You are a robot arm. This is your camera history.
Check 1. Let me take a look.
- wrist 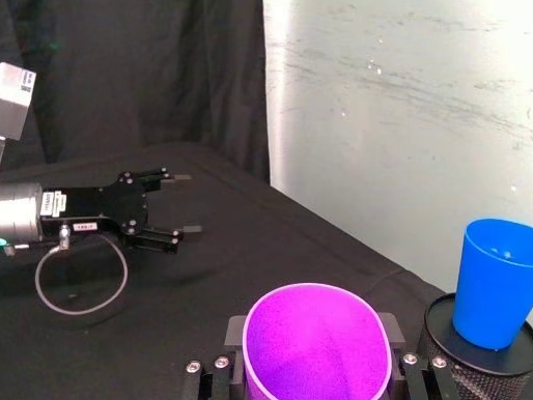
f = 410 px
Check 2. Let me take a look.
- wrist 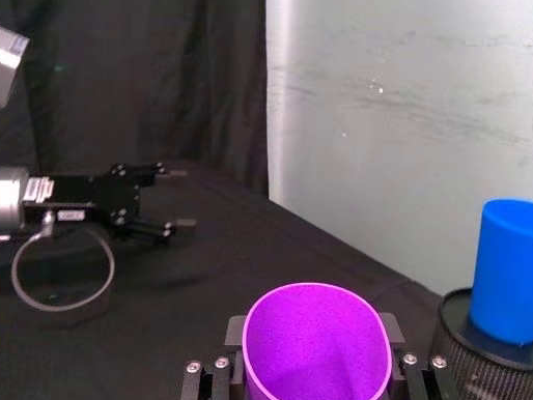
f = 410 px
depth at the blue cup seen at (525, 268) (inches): 9.2
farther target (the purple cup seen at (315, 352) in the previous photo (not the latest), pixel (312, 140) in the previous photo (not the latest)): pixel (312, 140) in the previous photo (not the latest)
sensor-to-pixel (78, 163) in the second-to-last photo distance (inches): 32.5
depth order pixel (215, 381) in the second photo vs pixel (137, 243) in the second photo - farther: pixel (137, 243) in the second photo
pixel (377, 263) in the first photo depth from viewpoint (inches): 21.3
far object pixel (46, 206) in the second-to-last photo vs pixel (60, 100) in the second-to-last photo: pixel (60, 100) in the second-to-last photo
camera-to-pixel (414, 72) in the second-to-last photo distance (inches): 30.3
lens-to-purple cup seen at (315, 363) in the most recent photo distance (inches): 6.7
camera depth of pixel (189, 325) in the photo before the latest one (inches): 17.1
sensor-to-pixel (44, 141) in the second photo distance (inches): 32.3
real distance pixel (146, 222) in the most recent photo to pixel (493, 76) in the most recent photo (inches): 23.6
